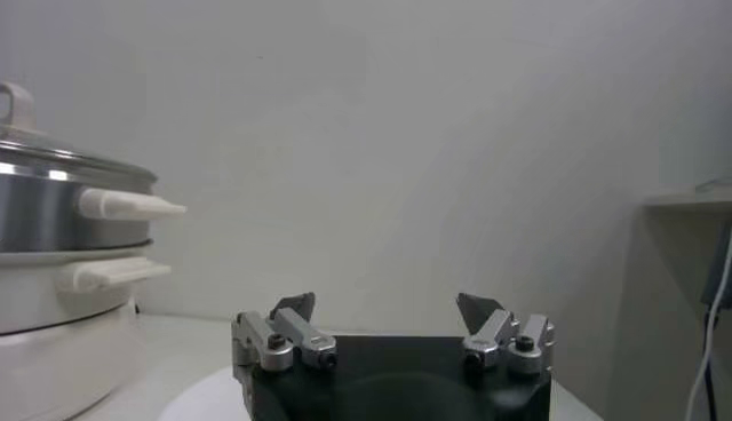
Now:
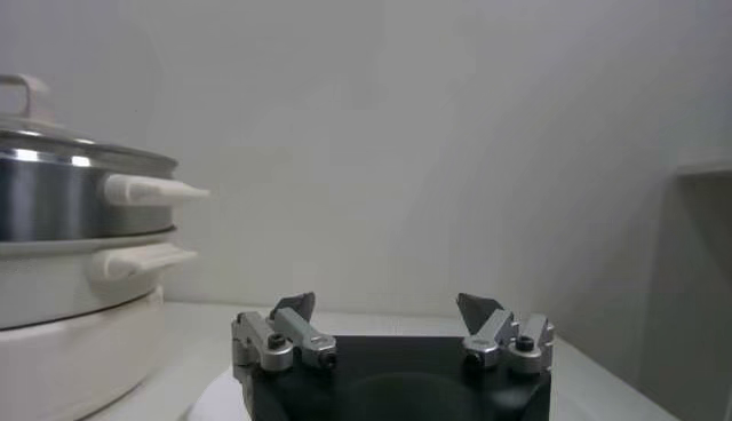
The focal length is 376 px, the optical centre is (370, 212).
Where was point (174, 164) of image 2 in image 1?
[153, 179]
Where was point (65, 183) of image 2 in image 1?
[40, 196]
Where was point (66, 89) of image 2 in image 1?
[52, 98]
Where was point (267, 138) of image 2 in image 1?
[250, 155]
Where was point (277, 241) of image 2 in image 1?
[256, 257]
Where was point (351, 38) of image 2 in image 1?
[337, 62]
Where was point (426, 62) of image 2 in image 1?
[408, 88]
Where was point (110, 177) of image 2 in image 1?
[86, 191]
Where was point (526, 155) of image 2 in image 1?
[502, 180]
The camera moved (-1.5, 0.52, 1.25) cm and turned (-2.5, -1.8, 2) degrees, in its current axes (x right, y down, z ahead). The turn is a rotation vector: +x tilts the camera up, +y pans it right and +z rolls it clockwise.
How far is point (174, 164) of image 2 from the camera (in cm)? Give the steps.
Match in image 1: (153, 179)
Lens distortion: small
With the camera's turn undone = (153, 179) rotated by (2.5, 1.8, -2) degrees = (166, 170)
Disparity in x = 166 − 174 = -8 px, too small to triangulate
Depth ≈ 37.4 cm
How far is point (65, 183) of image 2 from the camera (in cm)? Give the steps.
Match in image 1: (40, 196)
Lens distortion: small
With the camera's turn undone = (40, 196) rotated by (2.5, 1.8, -2) degrees = (59, 191)
Disparity in y = 191 − 183 = 8 px, too small to triangulate
Depth ≈ 26.4 cm
